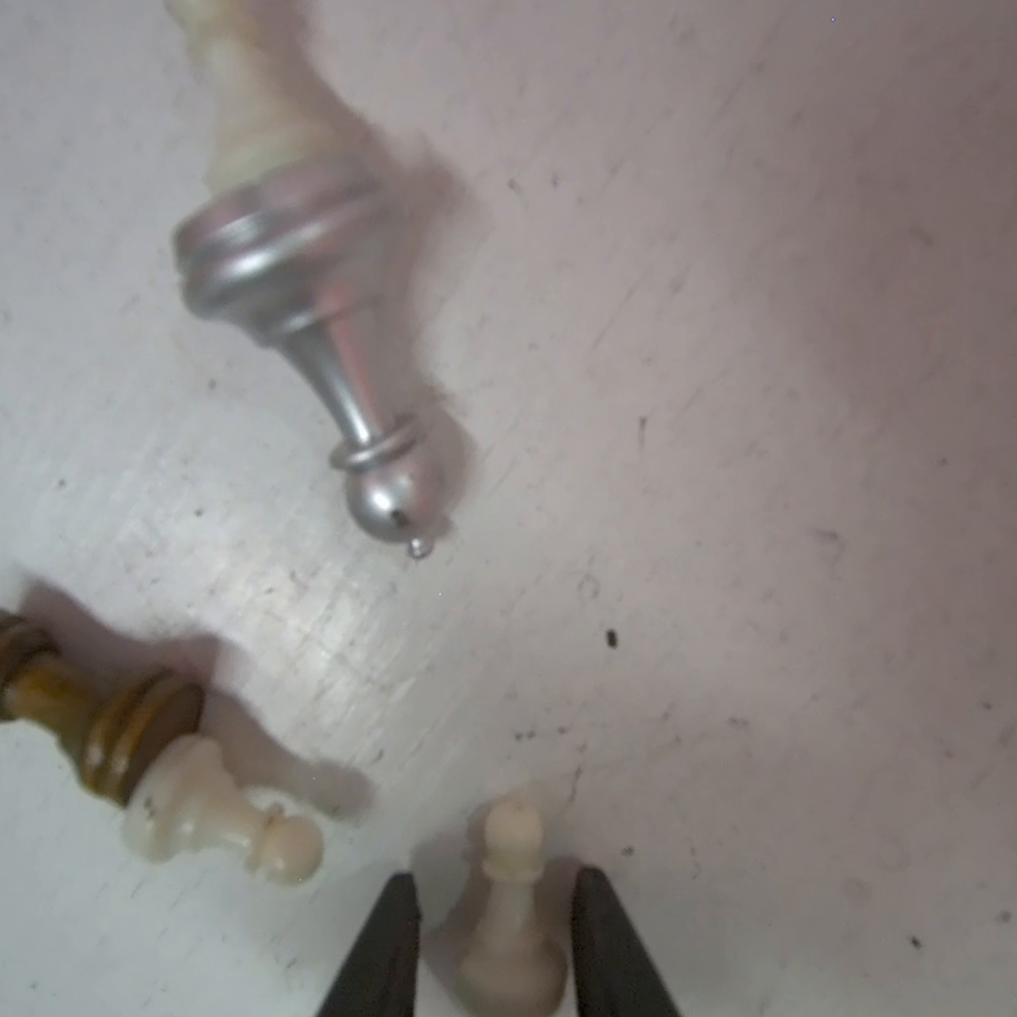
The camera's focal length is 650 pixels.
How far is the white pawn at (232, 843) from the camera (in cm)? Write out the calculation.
True size ≈ 2.2 cm
Opposite edges: (145, 773), (281, 883)
Apparent size = √((281 - 145)² + (883 - 773)²) = 175 px
Distance = focal length × true size / apparent size = 650 × 2.2 / 175 = 8.2 cm
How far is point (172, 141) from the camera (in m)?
0.083
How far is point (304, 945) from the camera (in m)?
0.102
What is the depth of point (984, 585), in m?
0.088
